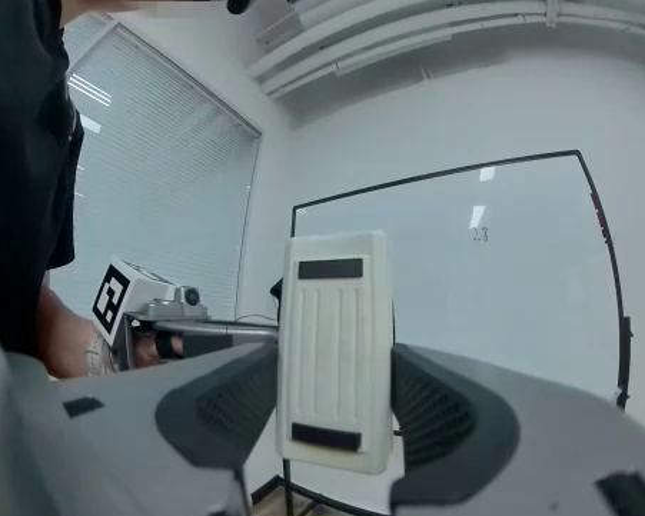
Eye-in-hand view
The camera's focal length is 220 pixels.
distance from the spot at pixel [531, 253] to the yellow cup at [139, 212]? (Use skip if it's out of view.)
skip

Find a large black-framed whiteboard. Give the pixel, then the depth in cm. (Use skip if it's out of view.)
[501, 316], 54.2 cm

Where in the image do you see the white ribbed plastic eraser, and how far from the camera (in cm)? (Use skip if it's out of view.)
[332, 330], 9.5 cm

